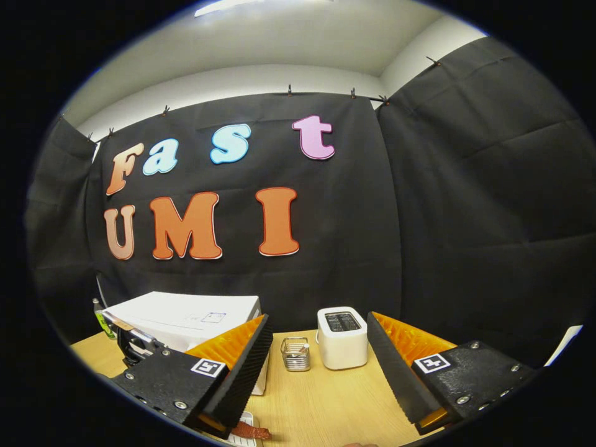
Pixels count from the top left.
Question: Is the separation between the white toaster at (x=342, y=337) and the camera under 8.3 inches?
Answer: no

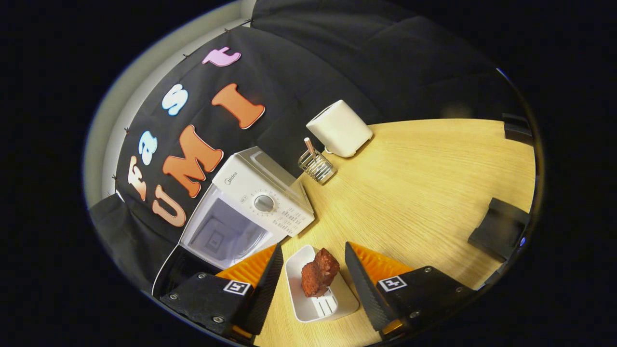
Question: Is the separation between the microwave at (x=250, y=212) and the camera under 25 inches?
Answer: yes

